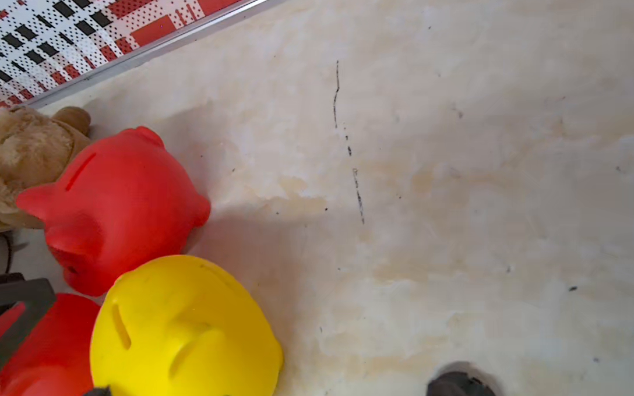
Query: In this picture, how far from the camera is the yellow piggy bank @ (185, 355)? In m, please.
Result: The depth is 0.173 metres.
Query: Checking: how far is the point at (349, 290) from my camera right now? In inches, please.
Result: The depth is 10.7 inches.
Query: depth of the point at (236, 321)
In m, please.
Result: Approximately 0.197 metres.
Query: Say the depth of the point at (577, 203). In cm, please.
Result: The camera is 24.8 centimetres from the point at (577, 203).
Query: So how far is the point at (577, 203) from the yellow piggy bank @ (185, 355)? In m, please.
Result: Close to 0.231 metres.
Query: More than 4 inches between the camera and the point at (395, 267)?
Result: yes
